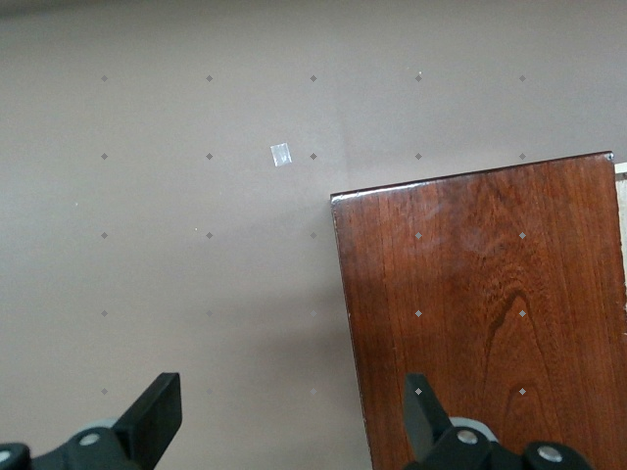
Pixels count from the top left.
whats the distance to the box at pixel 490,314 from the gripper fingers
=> 25.1 centimeters
